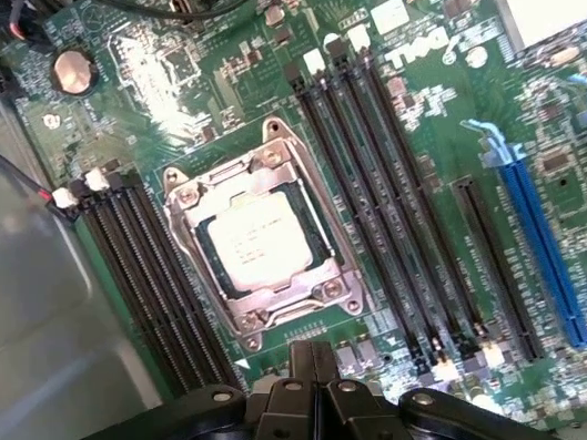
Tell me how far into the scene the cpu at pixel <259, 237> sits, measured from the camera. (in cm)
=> 21.1 centimetres.
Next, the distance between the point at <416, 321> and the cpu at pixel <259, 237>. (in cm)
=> 8.7 centimetres.
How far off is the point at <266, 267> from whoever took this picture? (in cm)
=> 21.3 centimetres.
